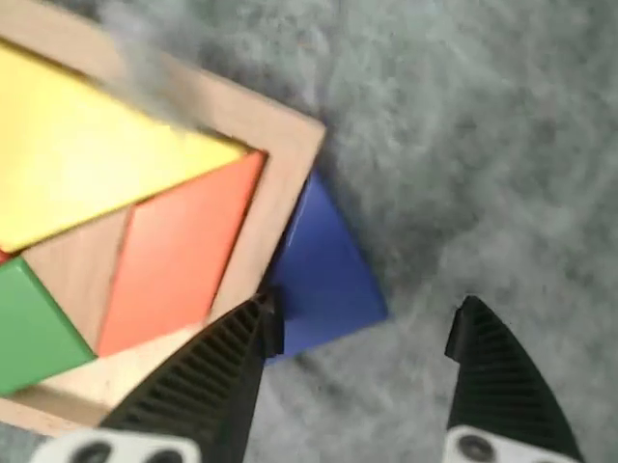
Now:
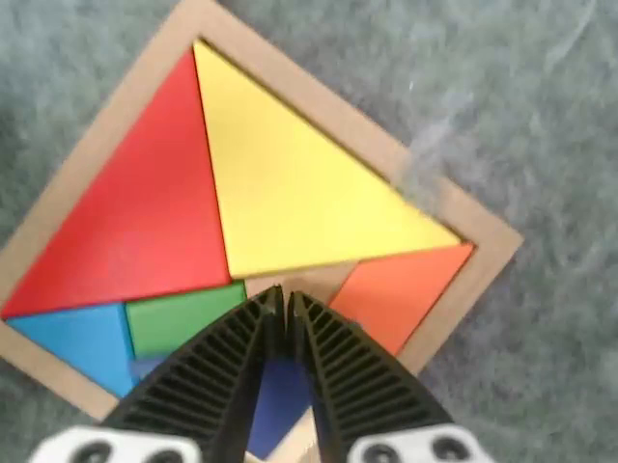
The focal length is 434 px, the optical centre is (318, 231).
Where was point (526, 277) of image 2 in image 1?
[358, 171]
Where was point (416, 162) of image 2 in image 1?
[156, 64]
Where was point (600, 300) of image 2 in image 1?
[456, 177]
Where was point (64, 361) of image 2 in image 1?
out of view
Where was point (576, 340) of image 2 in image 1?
[436, 230]
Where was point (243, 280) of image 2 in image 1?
[20, 253]
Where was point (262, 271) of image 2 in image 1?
[34, 240]
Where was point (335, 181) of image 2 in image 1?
[67, 116]
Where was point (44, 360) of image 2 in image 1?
out of view
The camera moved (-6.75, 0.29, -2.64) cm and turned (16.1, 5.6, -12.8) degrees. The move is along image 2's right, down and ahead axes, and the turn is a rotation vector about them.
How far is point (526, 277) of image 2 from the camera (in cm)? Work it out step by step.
Same point in image 1: (358, 171)
Lens distortion: small
With the camera's turn undone = (358, 171) rotated by (-16.1, -5.6, 12.8) degrees = (314, 298)
Shift in x = 314 − 526 = -212 px
Pixels from centre = 314 − 318 = -4 px
Depth = (focal length × move right − pixels from centre × move ahead) ÷ shift = (434 × (-6.75) − (-4) × (-2.64)) ÷ (-212) = (-2929.5 − 10.56) ÷ (-212) = -2940.06 ÷ (-212) = 13.9 cm
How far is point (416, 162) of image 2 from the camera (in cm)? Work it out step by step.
Same point in image 1: (156, 64)
Lens distortion: small
With the camera's turn undone = (156, 64) rotated by (-16.1, -5.6, 12.8) degrees = (147, 155)
Shift in x = 147 − 416 = -269 px
Pixels from centre = 147 − 318 = -171 px
Depth = (focal length × move right − pixels from centre × move ahead) ÷ shift = (434 × (-6.75) − (-171) × (-2.64)) ÷ (-269) = (-2929.5 − 451.44) ÷ (-269) = -3380.94 ÷ (-269) = 12.6 cm
